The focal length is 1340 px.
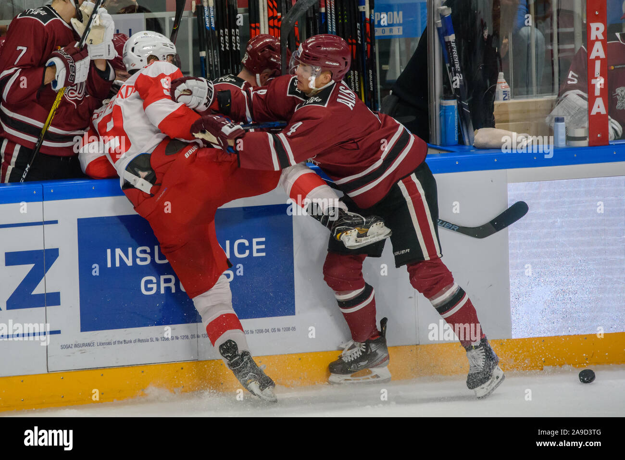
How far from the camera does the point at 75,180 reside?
5.29 metres

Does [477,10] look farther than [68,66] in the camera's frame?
Yes

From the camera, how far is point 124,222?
17.3 feet

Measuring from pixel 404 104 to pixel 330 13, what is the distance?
85cm

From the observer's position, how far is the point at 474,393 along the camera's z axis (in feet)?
17.4

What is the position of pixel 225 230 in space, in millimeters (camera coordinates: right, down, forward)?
(-352, 4, 5418)

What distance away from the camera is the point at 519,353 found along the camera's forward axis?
226 inches

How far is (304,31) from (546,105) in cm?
257

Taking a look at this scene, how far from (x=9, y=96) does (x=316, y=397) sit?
171 cm

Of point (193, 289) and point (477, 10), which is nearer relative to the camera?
point (193, 289)

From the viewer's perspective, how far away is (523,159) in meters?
5.64

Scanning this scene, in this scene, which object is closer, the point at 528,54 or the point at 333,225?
the point at 333,225

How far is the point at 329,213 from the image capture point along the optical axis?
4.91 m

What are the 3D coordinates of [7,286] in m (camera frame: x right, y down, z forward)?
(-1.16, 0.21, 5.11)

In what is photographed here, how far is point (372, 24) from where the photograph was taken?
329 inches

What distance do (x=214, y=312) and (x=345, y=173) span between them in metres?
0.72

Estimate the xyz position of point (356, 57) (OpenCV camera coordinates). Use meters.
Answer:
(0.27, -1.06, 8.25)

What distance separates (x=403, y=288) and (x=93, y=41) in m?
1.64

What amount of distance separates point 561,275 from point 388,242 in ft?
2.51

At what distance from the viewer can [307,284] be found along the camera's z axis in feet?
18.2

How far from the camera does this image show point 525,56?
6.14 metres
